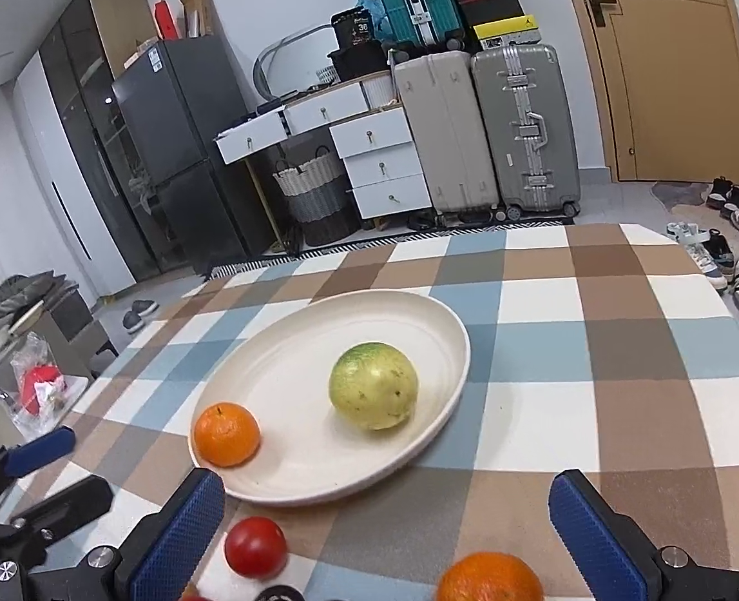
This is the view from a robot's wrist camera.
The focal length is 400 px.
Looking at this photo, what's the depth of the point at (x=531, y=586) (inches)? 4.3 in
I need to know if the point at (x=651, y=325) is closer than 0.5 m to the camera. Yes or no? yes
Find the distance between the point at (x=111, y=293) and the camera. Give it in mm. 3187 mm
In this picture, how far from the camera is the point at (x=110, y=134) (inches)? 89.4 in
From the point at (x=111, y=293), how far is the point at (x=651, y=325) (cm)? 396.9 cm
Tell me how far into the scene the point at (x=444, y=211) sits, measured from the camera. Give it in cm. 188.2 cm
